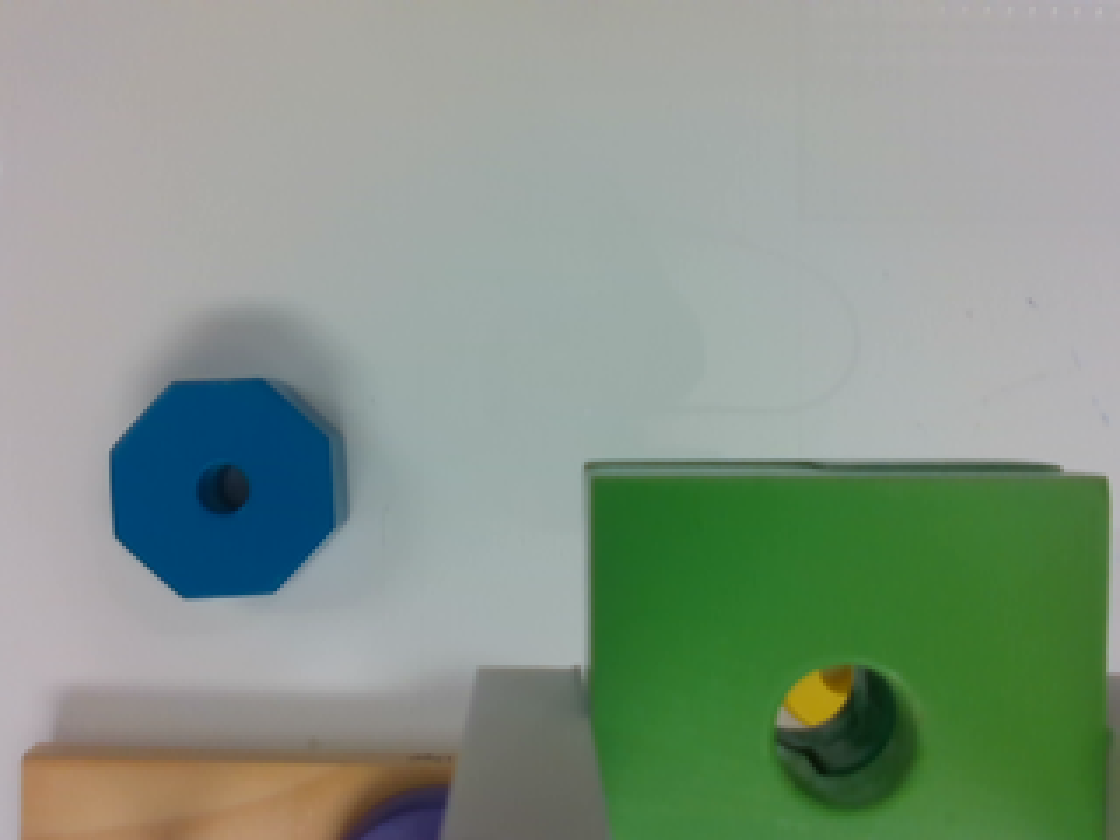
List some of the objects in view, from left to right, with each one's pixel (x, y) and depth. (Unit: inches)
wooden board: [71, 792]; 14.0 in
blue octagonal block: [222, 488]; 14.4 in

